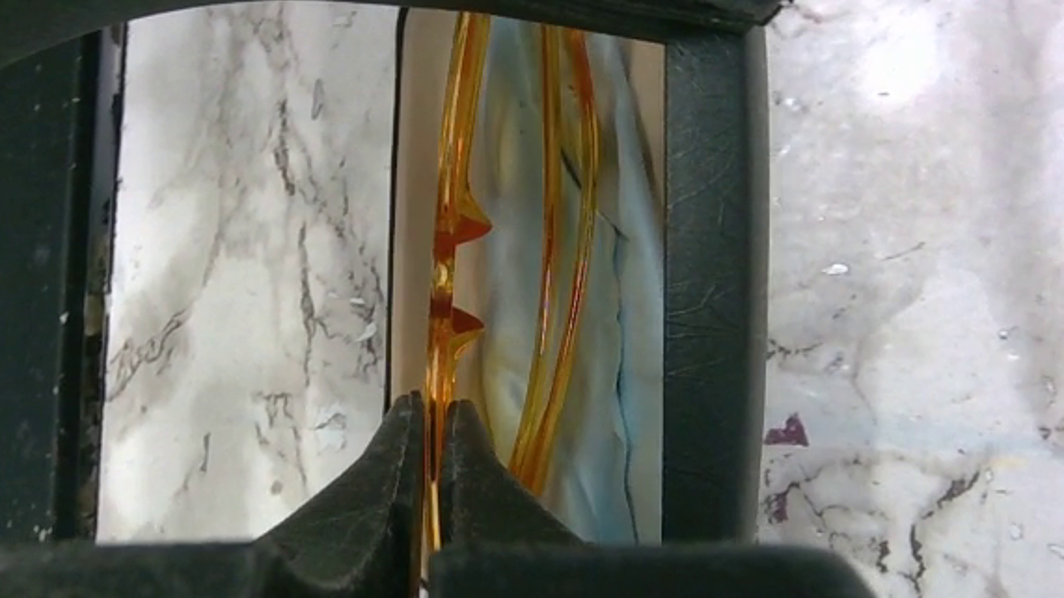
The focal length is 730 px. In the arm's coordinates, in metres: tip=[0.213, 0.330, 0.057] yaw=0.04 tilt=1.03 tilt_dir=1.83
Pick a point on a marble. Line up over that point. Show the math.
Marble: pixel (912, 451)
Spot straight below the gripper: (498, 415)
Offset right in the picture ≈ 0.092 m
Offset up in the picture ≈ -0.009 m
Picture right, in the arm's axes = (cos(yaw), sin(yaw)) = (cos(0.04), sin(0.04)) = (0.999, 0.040)
Picture up, in the arm's axes = (-sin(yaw), cos(yaw)) = (-0.040, 0.999)
Move = offset right · picture right + offset up · picture up = 0.092 · (0.999, 0.040) + (-0.009) · (-0.040, 0.999) = (0.092, -0.005) m
Goal = tip + move = (0.213, 0.330) + (0.092, -0.005) = (0.305, 0.325) m
Length of the move = √(0.092² + (-0.005)²) = 0.092 m
Already lined up (within 0.02 m)? 0.092 ≥ 0.02, so no
